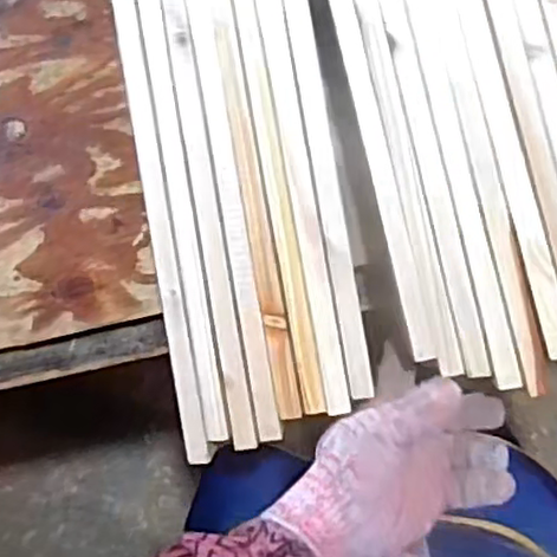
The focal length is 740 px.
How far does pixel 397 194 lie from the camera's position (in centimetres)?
47.6

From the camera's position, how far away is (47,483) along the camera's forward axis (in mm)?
1311

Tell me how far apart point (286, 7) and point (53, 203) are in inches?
9.04

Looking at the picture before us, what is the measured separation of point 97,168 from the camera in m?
0.545

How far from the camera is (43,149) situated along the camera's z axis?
1.804ft

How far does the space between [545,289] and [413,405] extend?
108mm

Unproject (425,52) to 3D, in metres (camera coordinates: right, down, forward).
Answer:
(0.092, -0.143, 0.464)

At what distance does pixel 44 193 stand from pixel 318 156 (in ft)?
0.716

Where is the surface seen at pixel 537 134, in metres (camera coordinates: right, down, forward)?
(0.158, -0.090, 0.463)

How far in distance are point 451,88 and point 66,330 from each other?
32.7 cm

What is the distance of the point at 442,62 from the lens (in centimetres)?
46.4

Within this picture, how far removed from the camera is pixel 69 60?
53.7 centimetres

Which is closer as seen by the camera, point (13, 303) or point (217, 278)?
point (217, 278)

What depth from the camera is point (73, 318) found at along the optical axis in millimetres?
562

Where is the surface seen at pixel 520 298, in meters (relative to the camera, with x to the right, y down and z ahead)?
(0.148, 0.010, 0.476)

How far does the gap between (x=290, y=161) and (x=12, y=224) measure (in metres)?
0.229

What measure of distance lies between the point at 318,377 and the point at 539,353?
13.6 cm

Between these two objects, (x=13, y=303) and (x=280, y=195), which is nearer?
(x=280, y=195)

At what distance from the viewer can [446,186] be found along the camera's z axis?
0.473 metres

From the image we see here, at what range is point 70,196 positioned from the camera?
21.67 inches
